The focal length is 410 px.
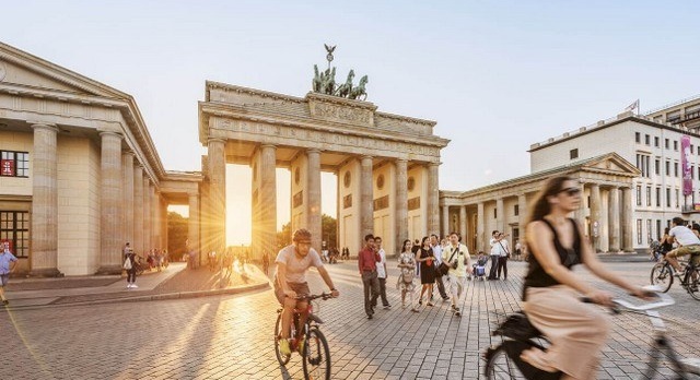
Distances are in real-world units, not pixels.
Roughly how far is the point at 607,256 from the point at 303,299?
45.0 meters

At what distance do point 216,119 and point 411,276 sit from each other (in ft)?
99.2

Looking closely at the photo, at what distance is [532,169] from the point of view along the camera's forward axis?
6931 cm

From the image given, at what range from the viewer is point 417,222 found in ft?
162

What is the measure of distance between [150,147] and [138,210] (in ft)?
17.1

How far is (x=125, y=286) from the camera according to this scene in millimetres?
16203

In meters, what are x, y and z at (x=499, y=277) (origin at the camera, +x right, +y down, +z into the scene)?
(6.94, 4.09, 18.94)

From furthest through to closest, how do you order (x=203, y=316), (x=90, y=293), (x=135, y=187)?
(x=135, y=187), (x=90, y=293), (x=203, y=316)

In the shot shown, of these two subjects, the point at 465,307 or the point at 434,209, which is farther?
the point at 434,209

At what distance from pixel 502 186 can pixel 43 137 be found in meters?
46.5

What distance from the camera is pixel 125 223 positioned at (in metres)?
25.5

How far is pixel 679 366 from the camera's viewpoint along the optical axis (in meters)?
3.27

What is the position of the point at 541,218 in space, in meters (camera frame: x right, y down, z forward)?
(1.55, 0.23, 3.29)

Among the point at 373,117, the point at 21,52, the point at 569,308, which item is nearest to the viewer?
the point at 569,308

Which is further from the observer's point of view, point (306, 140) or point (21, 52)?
point (306, 140)

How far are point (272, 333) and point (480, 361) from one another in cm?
401

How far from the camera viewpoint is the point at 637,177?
5141 centimetres

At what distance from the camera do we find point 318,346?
4.84 meters

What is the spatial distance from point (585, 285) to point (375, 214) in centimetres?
4772

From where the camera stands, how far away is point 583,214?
44438 mm

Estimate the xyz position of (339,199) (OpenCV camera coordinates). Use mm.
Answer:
(-1300, 1163, 51000)

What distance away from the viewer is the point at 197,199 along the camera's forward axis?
39.3 metres

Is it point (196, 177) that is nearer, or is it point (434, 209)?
point (196, 177)
